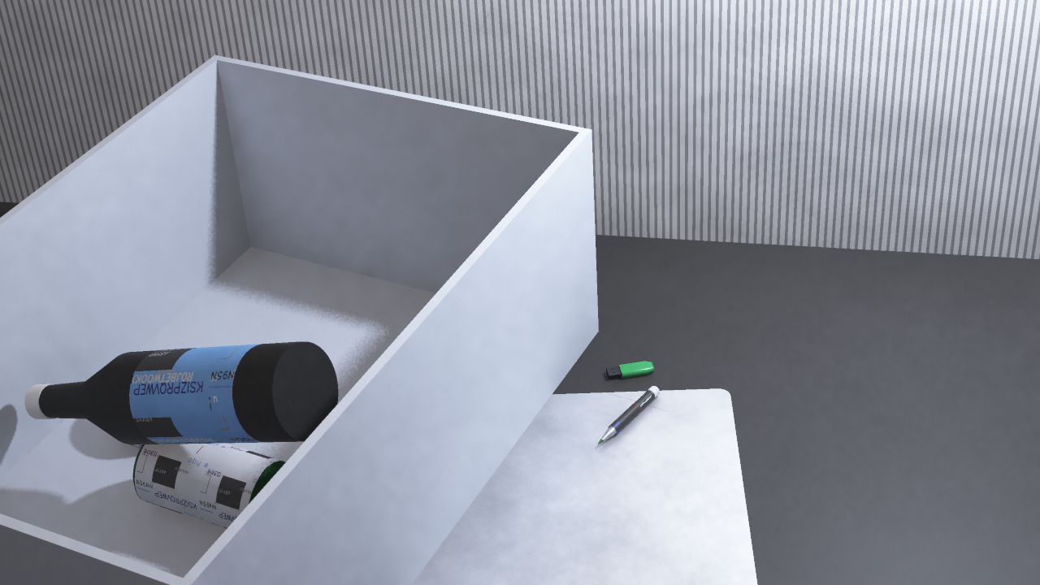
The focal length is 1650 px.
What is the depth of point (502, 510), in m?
1.372
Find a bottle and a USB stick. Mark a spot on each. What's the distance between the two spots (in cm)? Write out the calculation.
Bottle: at (201, 395), depth ≈ 125.9 cm
USB stick: at (630, 370), depth ≈ 150.3 cm
Gap across the image ≈ 34.4 cm
Depth gap = 150.3 - 125.9 = 24.4 cm
Straight-line distance = √(gap across the image² + depth gap²) = √(34.4² + 24.4²) = 42.2 cm
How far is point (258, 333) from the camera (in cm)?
158.8
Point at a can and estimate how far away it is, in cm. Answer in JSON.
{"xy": [202, 478], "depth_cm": 133.4}
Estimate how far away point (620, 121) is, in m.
1.716
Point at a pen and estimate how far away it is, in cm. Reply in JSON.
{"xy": [630, 413], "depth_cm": 145.1}
